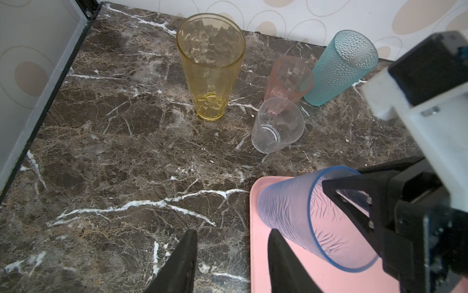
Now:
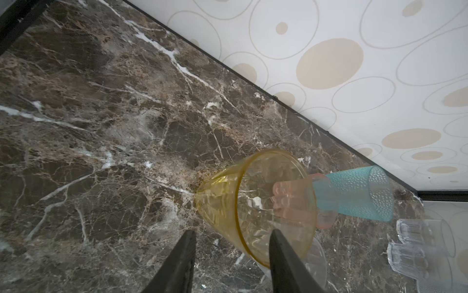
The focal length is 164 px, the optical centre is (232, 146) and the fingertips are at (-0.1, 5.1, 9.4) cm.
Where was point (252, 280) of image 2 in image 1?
[253, 160]
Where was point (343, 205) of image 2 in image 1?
[333, 84]
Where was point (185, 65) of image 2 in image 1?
[173, 29]
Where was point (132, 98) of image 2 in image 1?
[143, 57]
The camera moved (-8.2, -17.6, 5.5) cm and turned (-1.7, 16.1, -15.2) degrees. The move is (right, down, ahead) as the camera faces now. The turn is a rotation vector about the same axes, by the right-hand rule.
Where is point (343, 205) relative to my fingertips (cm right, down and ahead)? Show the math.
Same point in image 1: (333, 84)
Lens distortion: small, but non-square pixels can throw off triangulation
Depth ~ 28.0 cm
Right of the camera ~ 19.0 cm
Down from the camera ~ 9.4 cm
From the fingertips = (right, down, depth) - fingertips = (19.0, 9.4, 28.0) - (-0.1, 5.1, 9.4) = (19.1, 4.3, 18.6) cm
Between the fingers? no
